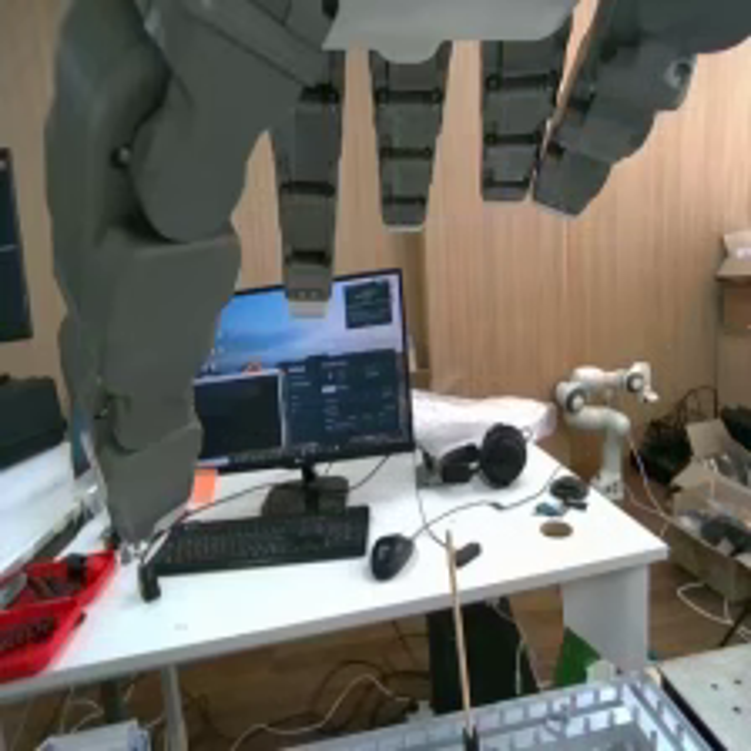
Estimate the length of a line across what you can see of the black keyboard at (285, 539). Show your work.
Actual span ≈ 42.9 cm
Edge pixels: (160, 552), (367, 531)
Span in the image = √((367 - 160)² + (552 - 531)²) = 208 px
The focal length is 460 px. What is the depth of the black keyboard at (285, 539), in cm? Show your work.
Distance = focal length × actual span / span in the image = 460 × 42.9 / 208 = 94.9 cm
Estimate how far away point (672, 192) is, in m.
2.793
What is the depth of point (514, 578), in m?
0.761
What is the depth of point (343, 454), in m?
1.078
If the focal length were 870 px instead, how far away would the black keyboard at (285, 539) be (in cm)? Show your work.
Distance = focal length × actual span / span in the image = 870 × 42.9 / 208 = 179.4 cm
